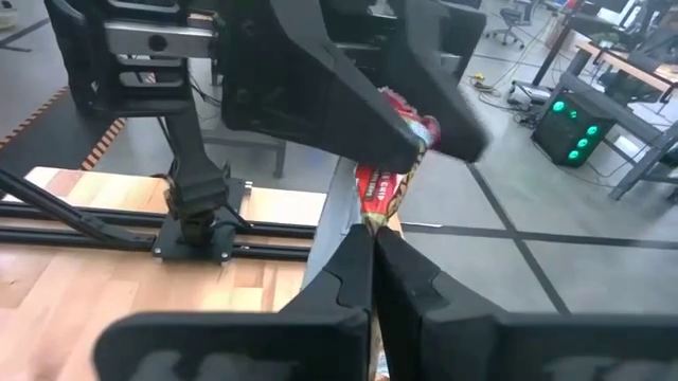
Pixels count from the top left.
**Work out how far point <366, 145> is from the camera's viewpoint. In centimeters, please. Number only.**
11.2

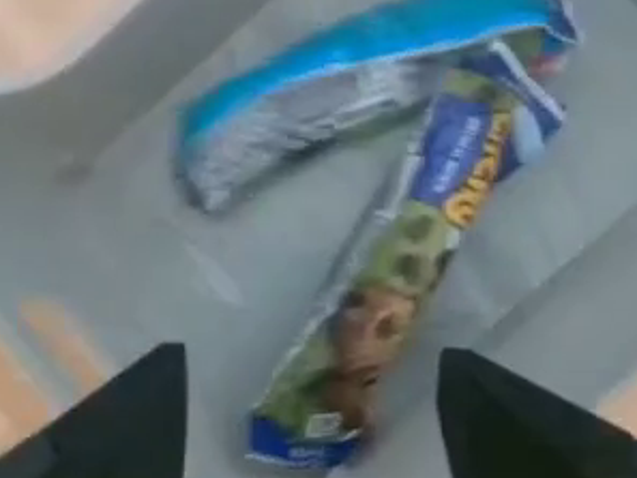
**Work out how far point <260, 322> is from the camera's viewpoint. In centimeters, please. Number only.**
22.1

